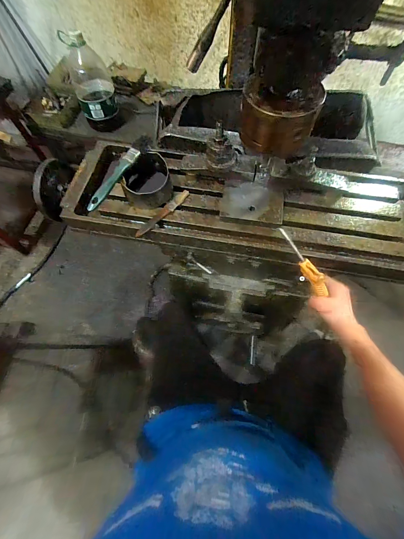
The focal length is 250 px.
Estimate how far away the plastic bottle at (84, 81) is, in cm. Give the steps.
Edge pixels: (73, 30), (107, 131)
Actual size parallel to the image plane ≈ 48.2 cm
Apparent size = √((107 - 73)² + (131 - 30)²) = 107 px
Depth = focal length × actual size / apparent size = 250 × 48.2 / 107 = 112.6 cm
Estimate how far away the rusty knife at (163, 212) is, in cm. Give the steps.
Edge pixels: (138, 237), (188, 191)
Actual size parallel to the image plane ≈ 14.8 cm
Apparent size = √((188 - 138)² + (237 - 191)²) = 68 px
Depth = focal length × actual size / apparent size = 250 × 14.8 / 68 = 54.4 cm
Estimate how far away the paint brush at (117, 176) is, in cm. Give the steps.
Edge pixels: (148, 136), (86, 208)
Actual size parallel to the image plane ≈ 19.3 cm
Apparent size = √((148 - 86)² + (208 - 136)²) = 95 px
Depth = focal length × actual size / apparent size = 250 × 19.3 / 95 = 50.8 cm
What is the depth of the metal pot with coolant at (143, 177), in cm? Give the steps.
Edge pixels: (147, 151), (147, 209)
Actual size parallel to the image plane ≈ 12.6 cm
Apparent size = 209 - 151 = 58 px
Depth = focal length × actual size / apparent size = 250 × 12.6 / 58 = 54.3 cm
